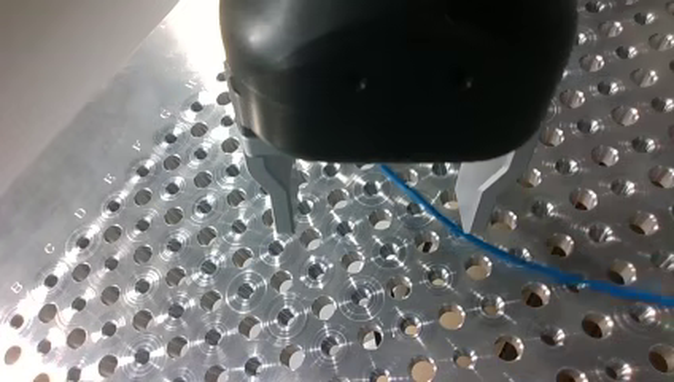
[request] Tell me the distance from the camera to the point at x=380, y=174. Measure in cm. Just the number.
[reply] 19.7
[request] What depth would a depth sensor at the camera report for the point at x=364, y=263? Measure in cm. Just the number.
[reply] 18.2
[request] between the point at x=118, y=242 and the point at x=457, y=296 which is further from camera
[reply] point at x=118, y=242
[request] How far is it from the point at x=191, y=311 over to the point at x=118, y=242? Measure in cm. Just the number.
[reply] 5.1
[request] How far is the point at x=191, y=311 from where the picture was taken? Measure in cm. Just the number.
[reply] 18.9
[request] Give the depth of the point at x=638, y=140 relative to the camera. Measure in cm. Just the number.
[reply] 17.8
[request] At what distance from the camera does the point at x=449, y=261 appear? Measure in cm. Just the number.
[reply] 17.5
